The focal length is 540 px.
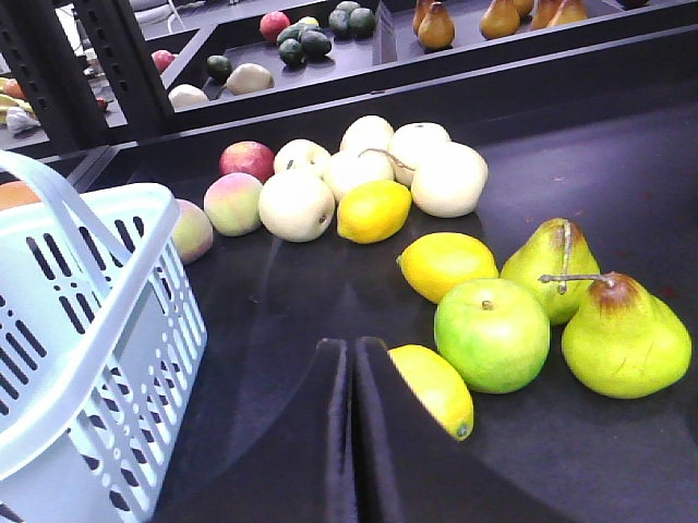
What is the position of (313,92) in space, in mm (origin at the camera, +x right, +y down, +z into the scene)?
(-54, -250, 875)

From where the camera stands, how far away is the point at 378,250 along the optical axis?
58.0 cm

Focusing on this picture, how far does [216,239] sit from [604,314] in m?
0.465

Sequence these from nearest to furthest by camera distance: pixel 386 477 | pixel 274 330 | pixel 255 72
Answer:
pixel 386 477 → pixel 274 330 → pixel 255 72

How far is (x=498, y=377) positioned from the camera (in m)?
0.360

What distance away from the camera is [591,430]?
0.356 m

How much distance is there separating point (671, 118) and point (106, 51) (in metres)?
0.764

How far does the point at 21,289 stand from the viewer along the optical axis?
0.487 m

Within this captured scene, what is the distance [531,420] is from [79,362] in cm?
28.6

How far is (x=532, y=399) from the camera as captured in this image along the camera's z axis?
0.386 m

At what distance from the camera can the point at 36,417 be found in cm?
24.8

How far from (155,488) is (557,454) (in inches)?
10.46

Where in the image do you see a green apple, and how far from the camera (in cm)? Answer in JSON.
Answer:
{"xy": [493, 333], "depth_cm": 35.8}

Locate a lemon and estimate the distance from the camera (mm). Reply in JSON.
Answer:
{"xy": [435, 386], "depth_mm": 351}

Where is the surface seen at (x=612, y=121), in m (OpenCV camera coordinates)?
(0.347, -0.163, 0.710)

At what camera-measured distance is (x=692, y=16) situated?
819 millimetres

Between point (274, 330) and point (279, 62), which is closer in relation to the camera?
point (274, 330)

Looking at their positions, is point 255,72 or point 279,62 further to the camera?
point 279,62

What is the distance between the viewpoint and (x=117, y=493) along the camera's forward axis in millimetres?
326
